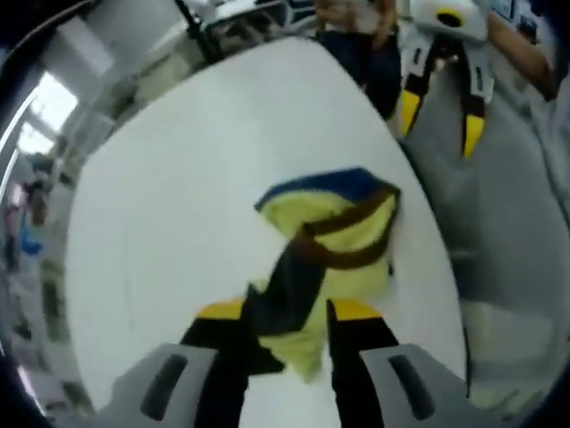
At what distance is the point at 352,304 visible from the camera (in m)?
0.097

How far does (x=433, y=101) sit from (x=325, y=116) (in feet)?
0.612

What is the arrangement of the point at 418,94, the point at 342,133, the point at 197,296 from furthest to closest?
1. the point at 342,133
2. the point at 197,296
3. the point at 418,94

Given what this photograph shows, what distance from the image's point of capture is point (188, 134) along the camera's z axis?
412 mm

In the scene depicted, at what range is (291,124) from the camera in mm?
339

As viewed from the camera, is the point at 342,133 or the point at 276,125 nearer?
the point at 342,133

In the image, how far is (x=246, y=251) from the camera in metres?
0.283

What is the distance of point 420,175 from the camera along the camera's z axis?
26.1 centimetres

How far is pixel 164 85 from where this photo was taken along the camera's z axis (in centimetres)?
220.9

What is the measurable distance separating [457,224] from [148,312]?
535 mm

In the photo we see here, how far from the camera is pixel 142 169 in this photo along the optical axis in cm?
42.6

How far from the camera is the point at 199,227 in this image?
1.041 ft

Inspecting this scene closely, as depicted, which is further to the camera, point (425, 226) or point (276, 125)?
point (276, 125)

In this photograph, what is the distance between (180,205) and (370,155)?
0.332 metres

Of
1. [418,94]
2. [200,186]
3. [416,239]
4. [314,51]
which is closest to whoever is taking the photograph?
[418,94]

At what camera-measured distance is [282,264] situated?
211mm

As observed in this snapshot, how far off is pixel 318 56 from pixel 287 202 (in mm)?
422

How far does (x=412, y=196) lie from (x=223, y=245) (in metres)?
0.281

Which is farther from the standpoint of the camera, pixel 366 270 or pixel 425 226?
pixel 425 226

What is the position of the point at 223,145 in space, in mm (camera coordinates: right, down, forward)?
(-117, -129, 365)

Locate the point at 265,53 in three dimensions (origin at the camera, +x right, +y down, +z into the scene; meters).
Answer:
(-0.059, -0.468, 0.468)

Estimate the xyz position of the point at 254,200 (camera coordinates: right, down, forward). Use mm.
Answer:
(-46, -20, 306)

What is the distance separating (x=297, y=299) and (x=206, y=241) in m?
0.181
